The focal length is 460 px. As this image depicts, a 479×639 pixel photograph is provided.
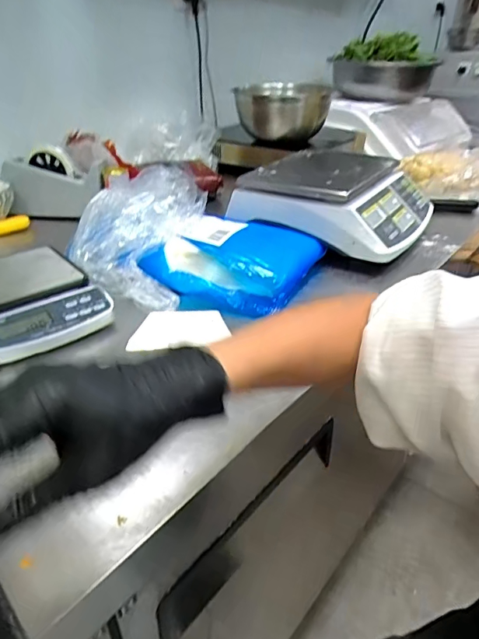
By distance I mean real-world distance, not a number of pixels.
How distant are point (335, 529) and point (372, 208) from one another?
0.754 m

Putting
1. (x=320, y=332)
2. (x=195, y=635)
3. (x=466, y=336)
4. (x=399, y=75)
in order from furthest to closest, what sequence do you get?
(x=399, y=75) → (x=195, y=635) → (x=320, y=332) → (x=466, y=336)

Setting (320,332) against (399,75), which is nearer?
(320,332)

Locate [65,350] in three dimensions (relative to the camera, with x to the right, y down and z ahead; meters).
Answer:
(-0.204, 0.036, 0.544)

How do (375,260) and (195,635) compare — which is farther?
(195,635)

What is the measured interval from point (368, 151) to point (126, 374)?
49.72 inches

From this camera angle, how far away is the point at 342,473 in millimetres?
1095

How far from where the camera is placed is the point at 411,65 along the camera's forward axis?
1.305 meters

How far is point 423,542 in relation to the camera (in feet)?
3.578

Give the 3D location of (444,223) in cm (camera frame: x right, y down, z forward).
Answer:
(40.7, -19.1, 92.0)

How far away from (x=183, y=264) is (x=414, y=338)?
40.5 cm

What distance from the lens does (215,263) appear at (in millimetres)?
643

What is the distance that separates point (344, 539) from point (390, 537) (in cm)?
14.7

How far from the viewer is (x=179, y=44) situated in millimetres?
1159

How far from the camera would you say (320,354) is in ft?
1.183

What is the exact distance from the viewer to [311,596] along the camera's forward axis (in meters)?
1.015

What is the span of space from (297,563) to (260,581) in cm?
9.5

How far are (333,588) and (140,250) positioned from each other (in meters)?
0.881

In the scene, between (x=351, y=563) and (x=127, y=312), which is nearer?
(x=127, y=312)

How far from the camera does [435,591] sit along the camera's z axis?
40.64 inches

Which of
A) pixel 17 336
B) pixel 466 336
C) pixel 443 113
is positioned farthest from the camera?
pixel 443 113

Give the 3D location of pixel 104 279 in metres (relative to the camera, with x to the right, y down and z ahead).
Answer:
(-0.183, -0.054, 0.627)

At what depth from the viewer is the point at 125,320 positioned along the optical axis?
2.014 feet
